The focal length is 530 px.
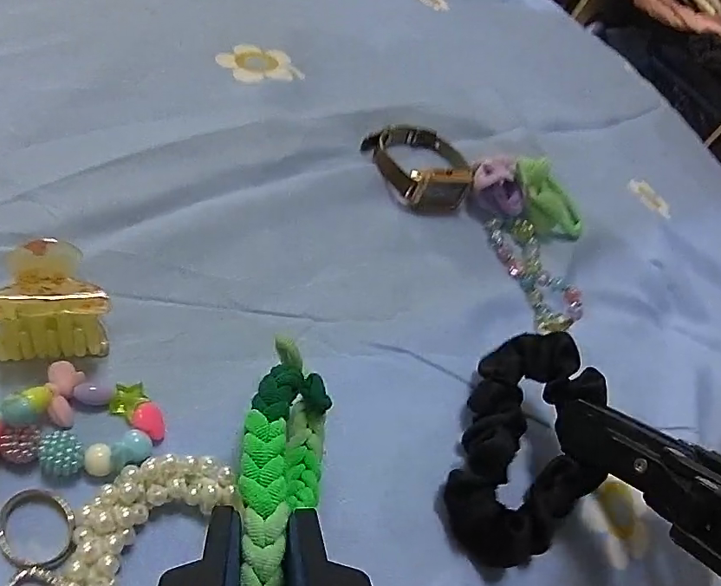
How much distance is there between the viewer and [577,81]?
0.534 metres

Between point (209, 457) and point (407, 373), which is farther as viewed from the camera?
point (407, 373)

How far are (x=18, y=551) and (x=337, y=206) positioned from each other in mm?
193

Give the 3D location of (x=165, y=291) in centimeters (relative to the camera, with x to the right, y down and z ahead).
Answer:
(-7.0, -0.2, 18.6)

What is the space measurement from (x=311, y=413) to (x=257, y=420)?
1.9 cm

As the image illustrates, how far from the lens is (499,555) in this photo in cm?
16.3

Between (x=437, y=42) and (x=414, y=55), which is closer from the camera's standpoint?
(x=414, y=55)

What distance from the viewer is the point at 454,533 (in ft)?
0.551

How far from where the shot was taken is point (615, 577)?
177 millimetres

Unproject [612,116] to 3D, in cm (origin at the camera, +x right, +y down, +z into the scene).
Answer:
(27.3, -19.6, 51.1)

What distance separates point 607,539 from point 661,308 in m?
0.187

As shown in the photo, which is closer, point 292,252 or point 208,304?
point 208,304

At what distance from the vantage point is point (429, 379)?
0.678 feet

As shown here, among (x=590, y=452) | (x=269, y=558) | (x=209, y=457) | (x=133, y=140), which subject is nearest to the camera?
(x=269, y=558)

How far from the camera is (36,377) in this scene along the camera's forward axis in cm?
14.7

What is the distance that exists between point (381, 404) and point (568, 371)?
0.078 m

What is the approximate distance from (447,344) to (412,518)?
0.256 ft

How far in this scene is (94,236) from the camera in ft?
0.615

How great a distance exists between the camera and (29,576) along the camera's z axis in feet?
0.359

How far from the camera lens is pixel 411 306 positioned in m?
0.228

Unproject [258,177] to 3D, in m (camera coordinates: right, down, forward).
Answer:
(-0.045, -0.054, 0.240)

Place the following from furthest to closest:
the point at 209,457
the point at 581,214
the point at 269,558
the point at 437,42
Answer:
1. the point at 437,42
2. the point at 581,214
3. the point at 209,457
4. the point at 269,558
